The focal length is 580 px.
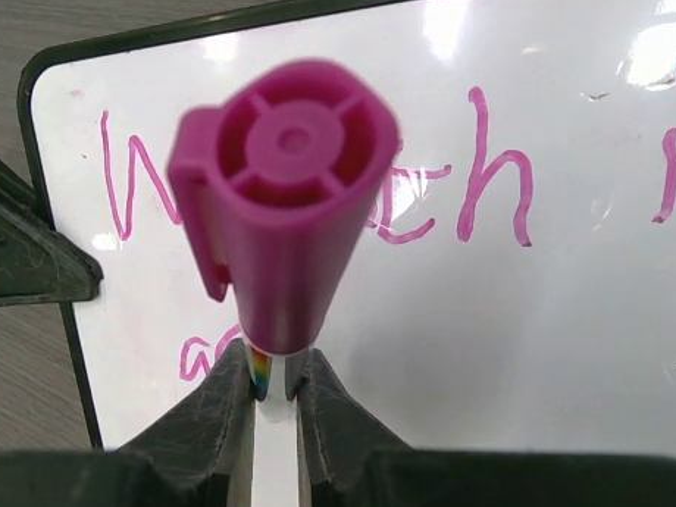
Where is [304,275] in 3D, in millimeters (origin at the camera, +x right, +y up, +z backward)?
(-4, -2, -63)

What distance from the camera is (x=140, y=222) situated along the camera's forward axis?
188 millimetres

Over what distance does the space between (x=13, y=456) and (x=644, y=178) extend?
14.5cm

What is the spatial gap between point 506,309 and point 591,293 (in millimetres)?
21

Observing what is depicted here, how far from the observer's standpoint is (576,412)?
0.155m

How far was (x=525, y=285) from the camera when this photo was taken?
6.07 inches

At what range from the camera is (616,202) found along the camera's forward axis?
0.472 feet

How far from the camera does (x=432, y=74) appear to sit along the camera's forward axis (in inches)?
5.89

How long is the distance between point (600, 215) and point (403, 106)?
5.5cm

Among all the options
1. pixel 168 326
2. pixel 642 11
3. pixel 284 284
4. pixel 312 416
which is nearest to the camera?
pixel 284 284

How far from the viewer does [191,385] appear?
0.197 metres

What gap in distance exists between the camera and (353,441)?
0.271ft

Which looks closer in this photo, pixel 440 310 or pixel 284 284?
pixel 284 284

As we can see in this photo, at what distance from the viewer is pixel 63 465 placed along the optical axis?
32 millimetres

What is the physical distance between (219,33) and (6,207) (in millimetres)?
97

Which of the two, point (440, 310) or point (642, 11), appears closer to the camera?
point (642, 11)

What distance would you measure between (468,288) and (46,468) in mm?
137

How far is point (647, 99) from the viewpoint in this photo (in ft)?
0.451

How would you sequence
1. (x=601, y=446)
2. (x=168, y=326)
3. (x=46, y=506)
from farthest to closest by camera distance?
(x=168, y=326)
(x=601, y=446)
(x=46, y=506)

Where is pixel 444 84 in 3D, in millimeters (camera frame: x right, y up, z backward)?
(26, 42, -149)

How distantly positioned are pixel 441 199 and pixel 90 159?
0.115 meters

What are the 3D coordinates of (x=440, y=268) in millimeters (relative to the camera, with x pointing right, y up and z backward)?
(28, -4, -160)

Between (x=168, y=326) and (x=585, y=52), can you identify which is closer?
(x=585, y=52)
